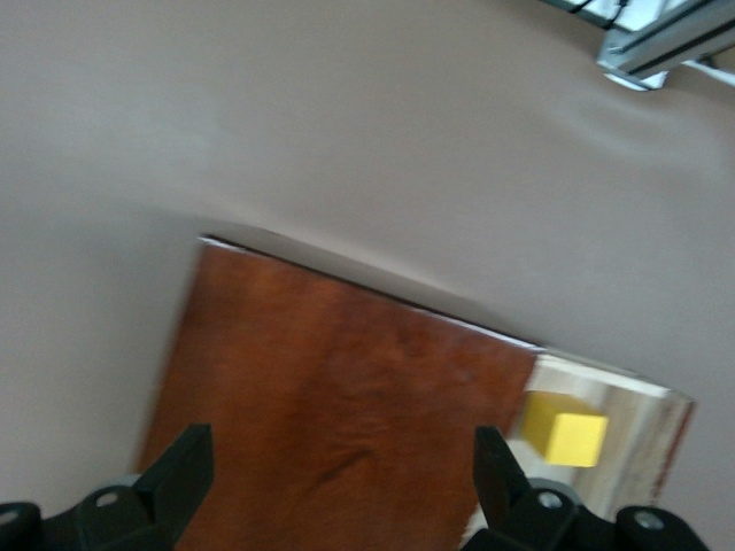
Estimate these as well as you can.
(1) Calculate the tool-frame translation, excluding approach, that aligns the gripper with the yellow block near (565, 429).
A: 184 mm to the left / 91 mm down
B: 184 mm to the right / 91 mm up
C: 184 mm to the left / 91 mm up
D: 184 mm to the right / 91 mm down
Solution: D
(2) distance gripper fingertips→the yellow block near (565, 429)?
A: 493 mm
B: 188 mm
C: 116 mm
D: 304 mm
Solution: D
